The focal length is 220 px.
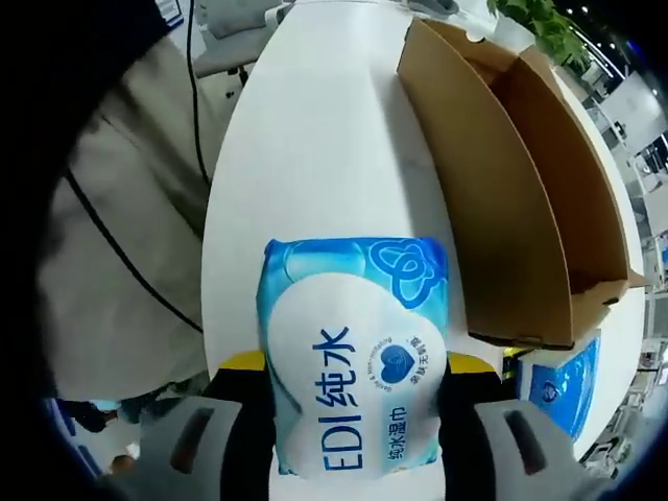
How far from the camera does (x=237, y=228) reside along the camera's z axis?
0.478 ft

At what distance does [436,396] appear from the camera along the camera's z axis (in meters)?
0.076

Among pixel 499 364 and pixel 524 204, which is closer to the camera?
pixel 524 204

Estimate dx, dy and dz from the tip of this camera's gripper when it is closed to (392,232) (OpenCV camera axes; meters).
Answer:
(0.018, -0.071, 0.025)

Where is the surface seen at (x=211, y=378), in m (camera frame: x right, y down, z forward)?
(-0.105, 0.093, 0.121)

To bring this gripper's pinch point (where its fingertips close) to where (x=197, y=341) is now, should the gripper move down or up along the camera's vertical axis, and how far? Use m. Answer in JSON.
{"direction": "down", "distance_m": 0.043}

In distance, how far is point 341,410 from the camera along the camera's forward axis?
2.84 inches

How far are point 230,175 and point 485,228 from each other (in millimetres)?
193

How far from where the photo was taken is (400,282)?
0.092m

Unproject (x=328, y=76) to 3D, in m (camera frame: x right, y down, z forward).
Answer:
(-0.026, -0.202, 0.188)

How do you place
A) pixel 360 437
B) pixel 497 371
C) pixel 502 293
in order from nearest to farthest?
pixel 360 437 < pixel 502 293 < pixel 497 371

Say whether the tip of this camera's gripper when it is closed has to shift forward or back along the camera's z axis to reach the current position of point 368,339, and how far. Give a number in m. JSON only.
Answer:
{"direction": "back", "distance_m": 0.049}

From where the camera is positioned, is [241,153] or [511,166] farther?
[241,153]

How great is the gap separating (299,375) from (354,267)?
50mm

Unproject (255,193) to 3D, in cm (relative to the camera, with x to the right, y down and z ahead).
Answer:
(-7.3, -4.7, 15.2)

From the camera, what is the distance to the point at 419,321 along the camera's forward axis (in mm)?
83

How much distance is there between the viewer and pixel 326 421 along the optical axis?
0.071 m

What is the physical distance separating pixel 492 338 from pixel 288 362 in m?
0.118

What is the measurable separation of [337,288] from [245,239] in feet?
0.315

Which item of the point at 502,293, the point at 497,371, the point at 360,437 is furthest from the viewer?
the point at 497,371

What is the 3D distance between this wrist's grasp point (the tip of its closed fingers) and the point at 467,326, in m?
0.076

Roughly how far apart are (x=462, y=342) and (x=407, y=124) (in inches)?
7.63

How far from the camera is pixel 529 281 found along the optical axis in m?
0.080

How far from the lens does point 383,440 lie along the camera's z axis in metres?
0.071

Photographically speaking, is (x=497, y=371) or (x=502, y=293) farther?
(x=497, y=371)

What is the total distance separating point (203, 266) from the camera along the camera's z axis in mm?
138

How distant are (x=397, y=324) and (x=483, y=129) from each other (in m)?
0.117
